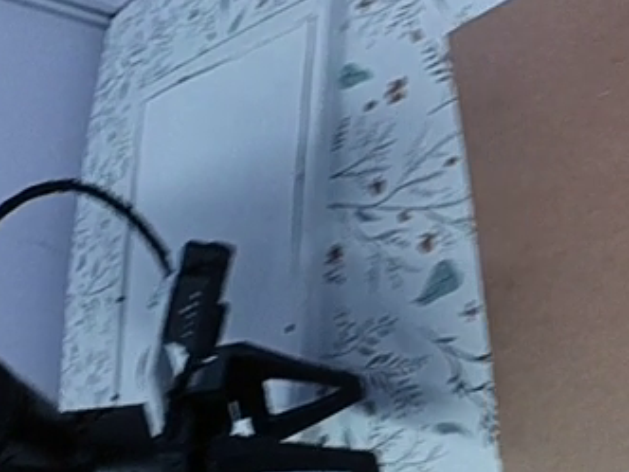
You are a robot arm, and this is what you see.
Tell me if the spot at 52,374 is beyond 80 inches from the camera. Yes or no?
No
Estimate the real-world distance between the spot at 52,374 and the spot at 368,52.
28.2 inches
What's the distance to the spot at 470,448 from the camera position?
12.3 inches
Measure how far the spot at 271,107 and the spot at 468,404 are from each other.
11.1 inches
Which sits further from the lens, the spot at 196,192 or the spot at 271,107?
The spot at 196,192
